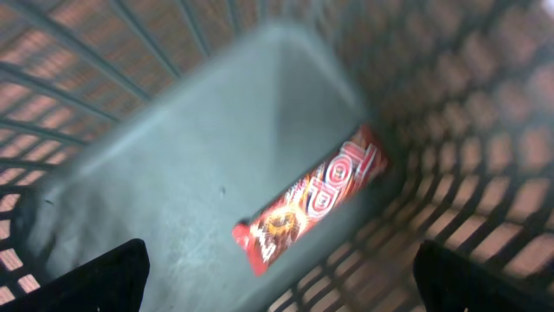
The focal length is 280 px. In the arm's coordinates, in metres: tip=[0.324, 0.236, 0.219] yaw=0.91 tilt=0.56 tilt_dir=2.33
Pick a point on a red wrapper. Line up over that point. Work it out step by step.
Red wrapper: at (351, 167)
Where the gripper would land: (259, 208)
Offset right in the image ≈ 0.091 m
Offset up in the image ≈ 0.041 m
Image right, in the arm's axes = (cos(yaw), sin(yaw)) = (cos(0.91), sin(0.91)) = (0.614, 0.790)
Image up, in the arm's axes = (-sin(yaw), cos(yaw)) = (-0.790, 0.614)
Move = offset right × image right + offset up × image up = 0.091 × (0.614, 0.790) + 0.041 × (-0.790, 0.614) = (0.023, 0.097) m
Target = tip + move = (0.324, 0.236) + (0.023, 0.097) = (0.347, 0.333) m
Distance to move = √(0.023² + 0.097²) = 0.100 m
Lined up already (within 0.02 m)? 0.100 ≥ 0.02, so no
